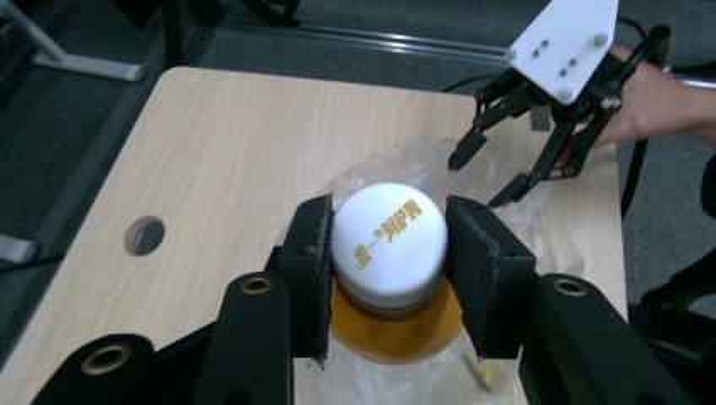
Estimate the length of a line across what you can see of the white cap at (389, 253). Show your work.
Physical size ≈ 3.3 cm
Edges: (389, 183), (389, 307)
Size in pixels = 307 − 183 = 124 px
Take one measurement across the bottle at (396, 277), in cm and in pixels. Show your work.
Physical size ≈ 5.4 cm
Edges: (396, 183), (396, 363)
Size in pixels = 363 − 183 = 180 px
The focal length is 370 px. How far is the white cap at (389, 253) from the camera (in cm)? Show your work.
Depth = focal length × physical size / size in pixels = 370 × 3.3 / 124 = 9.8 cm
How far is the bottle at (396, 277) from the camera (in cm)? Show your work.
Depth = focal length × physical size / size in pixels = 370 × 5.4 / 180 = 11.1 cm
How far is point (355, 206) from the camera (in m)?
0.098
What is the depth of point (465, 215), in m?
0.092
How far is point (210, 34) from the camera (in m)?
1.508
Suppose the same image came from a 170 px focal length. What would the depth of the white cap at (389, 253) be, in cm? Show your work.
Depth = focal length × physical size / size in pixels = 170 × 3.3 / 124 = 4.5 cm
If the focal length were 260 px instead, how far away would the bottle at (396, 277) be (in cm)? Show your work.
Depth = focal length × physical size / size in pixels = 260 × 5.4 / 180 = 7.8 cm
